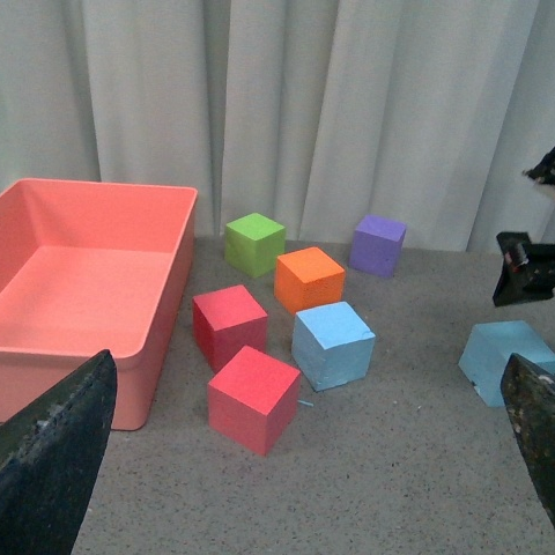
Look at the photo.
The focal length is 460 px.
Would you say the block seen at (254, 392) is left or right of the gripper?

Left.

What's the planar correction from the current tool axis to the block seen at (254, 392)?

0.017 m left; 0.204 m down.

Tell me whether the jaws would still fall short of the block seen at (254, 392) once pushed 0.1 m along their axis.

Yep.

